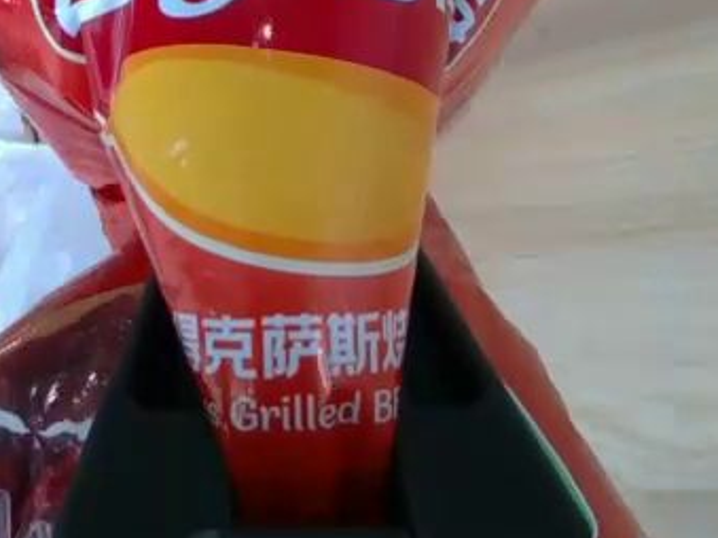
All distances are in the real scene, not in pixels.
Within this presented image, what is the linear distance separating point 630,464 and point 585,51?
0.856 ft

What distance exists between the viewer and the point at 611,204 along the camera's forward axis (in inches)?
14.66

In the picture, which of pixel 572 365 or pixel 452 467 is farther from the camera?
pixel 572 365

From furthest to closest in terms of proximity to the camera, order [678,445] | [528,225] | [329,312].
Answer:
[528,225]
[678,445]
[329,312]

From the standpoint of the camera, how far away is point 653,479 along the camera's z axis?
11.40 inches

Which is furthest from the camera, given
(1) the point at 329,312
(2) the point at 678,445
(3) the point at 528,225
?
(3) the point at 528,225

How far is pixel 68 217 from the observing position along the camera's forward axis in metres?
0.357

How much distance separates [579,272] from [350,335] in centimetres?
30.4

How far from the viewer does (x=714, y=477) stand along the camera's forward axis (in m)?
0.283

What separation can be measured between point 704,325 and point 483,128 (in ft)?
0.580

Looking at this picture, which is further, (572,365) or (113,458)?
(572,365)

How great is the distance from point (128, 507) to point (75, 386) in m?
0.040

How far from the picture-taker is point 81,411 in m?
0.100

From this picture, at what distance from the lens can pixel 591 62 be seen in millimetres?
442

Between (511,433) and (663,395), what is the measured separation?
25.1cm

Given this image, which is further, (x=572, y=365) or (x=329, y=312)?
(x=572, y=365)

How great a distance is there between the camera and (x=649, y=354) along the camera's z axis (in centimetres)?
31.9

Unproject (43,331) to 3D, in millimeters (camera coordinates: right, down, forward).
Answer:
(-51, 10, 105)

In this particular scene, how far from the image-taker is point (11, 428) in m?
0.096

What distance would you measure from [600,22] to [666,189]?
5.83 inches

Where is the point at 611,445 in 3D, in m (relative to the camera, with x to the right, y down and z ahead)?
(0.096, 0.069, 0.301)

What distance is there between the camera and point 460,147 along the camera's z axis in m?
0.439

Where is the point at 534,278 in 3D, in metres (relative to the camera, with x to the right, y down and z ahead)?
(0.083, 0.004, 0.361)
